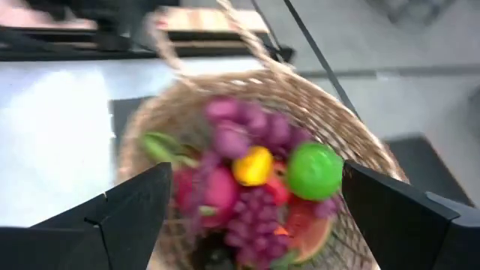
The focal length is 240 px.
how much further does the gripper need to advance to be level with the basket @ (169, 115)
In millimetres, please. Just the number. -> 195
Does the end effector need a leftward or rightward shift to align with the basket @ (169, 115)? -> left
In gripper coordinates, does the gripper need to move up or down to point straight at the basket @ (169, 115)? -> down
